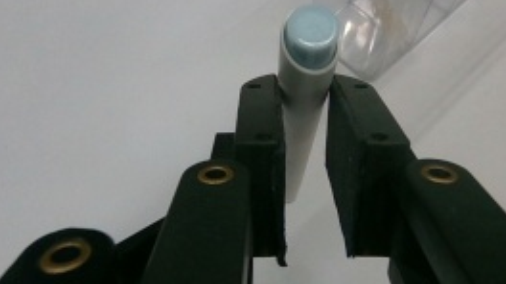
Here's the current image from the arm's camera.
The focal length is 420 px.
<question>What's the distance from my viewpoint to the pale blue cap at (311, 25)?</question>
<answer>about 0.099 meters</answer>
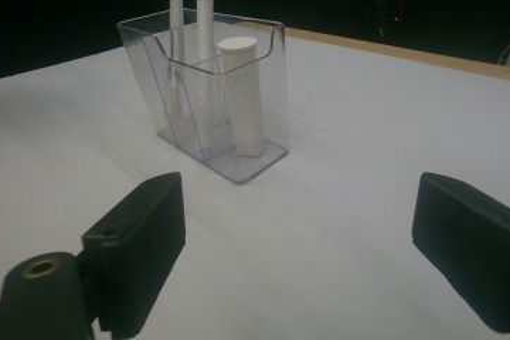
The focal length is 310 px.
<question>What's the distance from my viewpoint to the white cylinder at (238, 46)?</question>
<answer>about 0.203 meters</answer>
